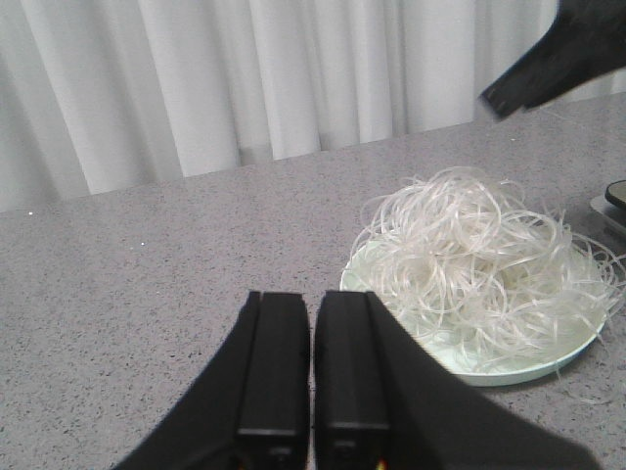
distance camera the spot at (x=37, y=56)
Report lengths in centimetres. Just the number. 60.5
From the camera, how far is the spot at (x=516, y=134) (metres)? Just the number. 0.646
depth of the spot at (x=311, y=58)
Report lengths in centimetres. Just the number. 66.9
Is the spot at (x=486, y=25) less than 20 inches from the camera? No.
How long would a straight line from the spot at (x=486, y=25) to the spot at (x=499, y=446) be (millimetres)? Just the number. 728
